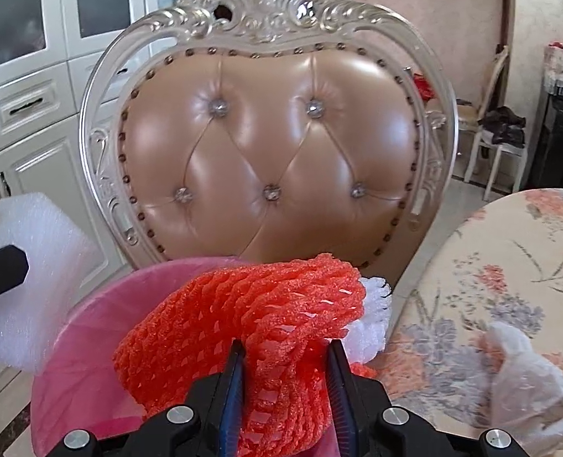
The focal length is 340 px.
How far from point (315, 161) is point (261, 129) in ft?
0.266

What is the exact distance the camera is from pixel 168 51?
41.3 centimetres

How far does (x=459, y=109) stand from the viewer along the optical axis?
2398mm

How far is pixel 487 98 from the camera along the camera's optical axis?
2.192m

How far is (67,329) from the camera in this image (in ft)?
0.764

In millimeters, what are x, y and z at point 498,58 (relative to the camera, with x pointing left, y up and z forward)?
(-1625, 1353, 1980)

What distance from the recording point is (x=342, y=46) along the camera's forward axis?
16.87 inches

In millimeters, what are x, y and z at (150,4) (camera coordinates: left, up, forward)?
(540, 956, 1127)

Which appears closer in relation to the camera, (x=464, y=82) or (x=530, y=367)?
(x=530, y=367)

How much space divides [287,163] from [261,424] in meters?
0.371

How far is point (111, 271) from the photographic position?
54.46 inches

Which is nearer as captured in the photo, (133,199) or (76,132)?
(133,199)

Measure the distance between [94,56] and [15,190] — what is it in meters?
0.558

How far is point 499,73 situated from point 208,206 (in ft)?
8.612

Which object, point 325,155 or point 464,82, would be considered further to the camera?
point 464,82

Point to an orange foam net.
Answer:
[248,323]

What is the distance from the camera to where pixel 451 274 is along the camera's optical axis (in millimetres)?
337

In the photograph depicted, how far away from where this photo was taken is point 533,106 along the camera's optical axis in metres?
1.869
